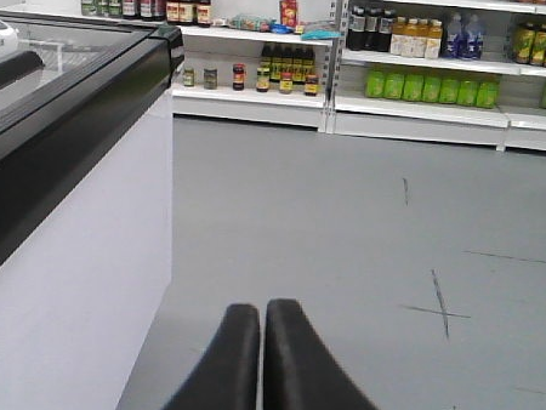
camera proximity the spot at pixel (169, 80) vs the spot at pixel (443, 187) = The spot at pixel (169, 80).
estimated depth of the spot at pixel (245, 135) = 3.1 m.
depth at the spot at pixel (539, 194) = 2.7 m.
the spot at pixel (517, 60) compared to the spot at pixel (397, 331), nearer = The spot at pixel (397, 331).
